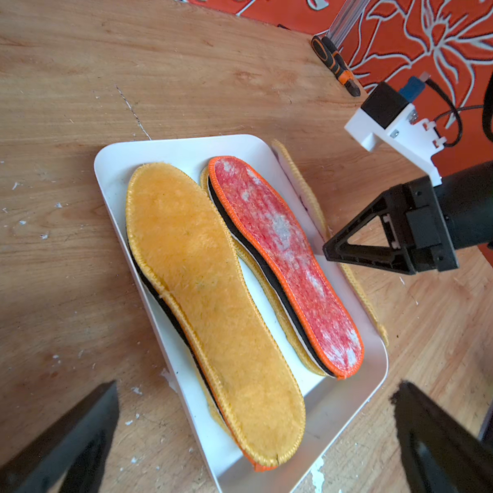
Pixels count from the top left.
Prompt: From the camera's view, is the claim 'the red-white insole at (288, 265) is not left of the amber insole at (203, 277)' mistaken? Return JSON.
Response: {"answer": "no"}

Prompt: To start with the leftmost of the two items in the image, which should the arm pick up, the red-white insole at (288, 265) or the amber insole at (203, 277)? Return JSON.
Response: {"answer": "the amber insole"}

